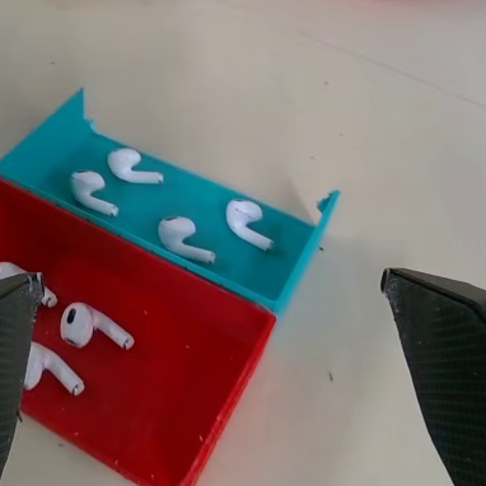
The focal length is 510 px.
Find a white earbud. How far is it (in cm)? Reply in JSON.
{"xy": [85, 182], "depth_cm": 25.9}
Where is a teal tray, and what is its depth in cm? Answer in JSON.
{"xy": [65, 144], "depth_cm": 27.1}
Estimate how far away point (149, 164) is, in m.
0.288
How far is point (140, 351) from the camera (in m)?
0.221
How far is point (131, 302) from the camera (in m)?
0.236
